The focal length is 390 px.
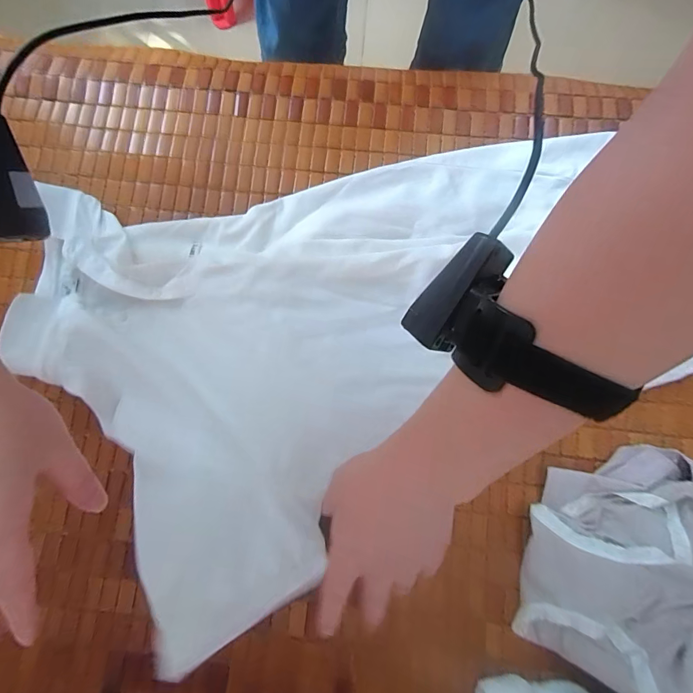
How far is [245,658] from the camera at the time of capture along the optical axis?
41.9 centimetres

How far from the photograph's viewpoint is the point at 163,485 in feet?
1.160

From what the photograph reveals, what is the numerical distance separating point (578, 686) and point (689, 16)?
5.638 ft

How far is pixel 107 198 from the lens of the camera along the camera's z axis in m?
0.440

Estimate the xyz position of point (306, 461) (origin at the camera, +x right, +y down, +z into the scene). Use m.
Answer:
(-0.039, 0.102, 0.366)

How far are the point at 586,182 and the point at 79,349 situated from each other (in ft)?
1.450

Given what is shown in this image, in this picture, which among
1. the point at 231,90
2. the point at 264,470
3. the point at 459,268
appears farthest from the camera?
the point at 231,90

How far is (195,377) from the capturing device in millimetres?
374

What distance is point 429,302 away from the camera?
0.762 ft

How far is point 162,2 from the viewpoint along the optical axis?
3.519 ft

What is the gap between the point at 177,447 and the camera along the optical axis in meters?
0.362

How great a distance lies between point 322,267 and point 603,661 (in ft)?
1.417

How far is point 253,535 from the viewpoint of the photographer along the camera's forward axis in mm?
345

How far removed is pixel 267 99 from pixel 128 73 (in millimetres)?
189

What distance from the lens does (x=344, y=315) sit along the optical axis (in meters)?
0.397

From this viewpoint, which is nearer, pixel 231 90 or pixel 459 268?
pixel 459 268

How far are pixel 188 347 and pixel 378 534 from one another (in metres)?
0.249

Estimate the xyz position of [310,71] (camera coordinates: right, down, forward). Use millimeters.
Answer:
(-49, -365, 476)

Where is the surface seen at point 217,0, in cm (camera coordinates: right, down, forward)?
(-33.9, -91.1, 90.7)

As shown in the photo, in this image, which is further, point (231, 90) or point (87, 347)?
point (231, 90)

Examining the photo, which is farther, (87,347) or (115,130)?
(115,130)

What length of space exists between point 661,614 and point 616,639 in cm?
4.3

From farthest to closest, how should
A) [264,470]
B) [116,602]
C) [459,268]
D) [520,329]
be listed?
[116,602] > [264,470] > [459,268] > [520,329]
